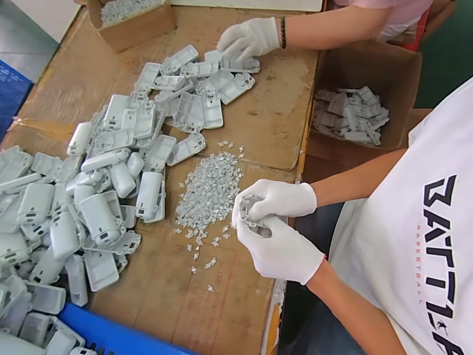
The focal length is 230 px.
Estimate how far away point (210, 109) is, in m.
0.546
